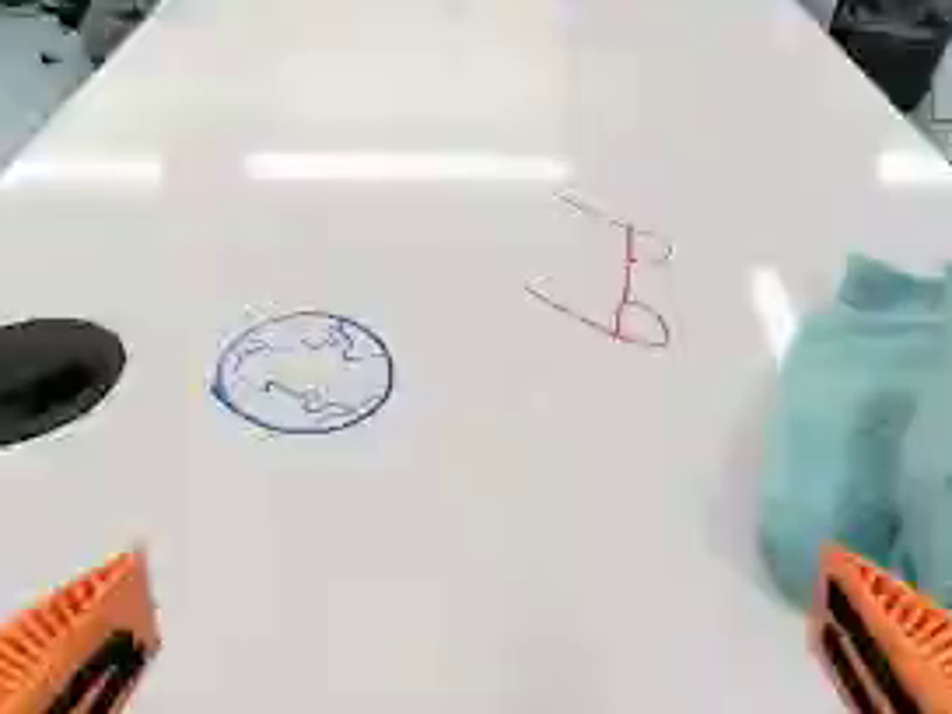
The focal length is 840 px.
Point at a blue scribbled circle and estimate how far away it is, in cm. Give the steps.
Position in the image: (306, 372)
Opposite edges: (215, 372), (393, 372)
Size in pixels = 393 - 215 = 178 px
Physical size ≈ 8.0 cm
Depth = focal length × physical size / size in pixels = 840 × 8.0 / 178 = 37.8 cm
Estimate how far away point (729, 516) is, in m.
0.312
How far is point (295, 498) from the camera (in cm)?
31.7
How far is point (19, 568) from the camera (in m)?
0.291
